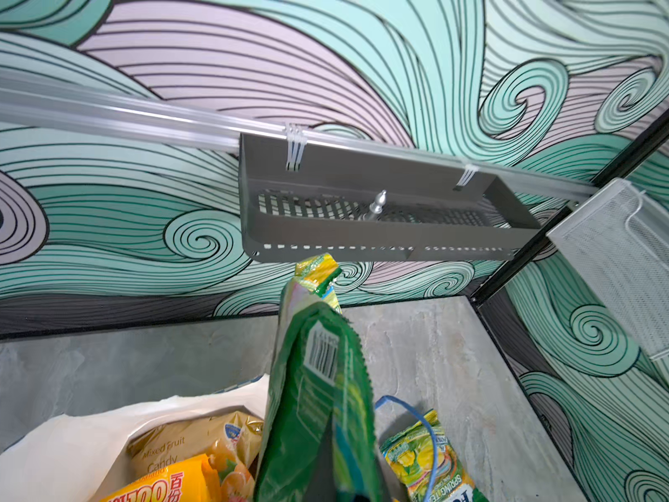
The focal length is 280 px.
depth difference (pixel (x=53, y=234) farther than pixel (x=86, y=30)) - 132 millimeters
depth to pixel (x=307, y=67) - 318 millimeters
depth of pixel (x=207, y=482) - 338 millimeters
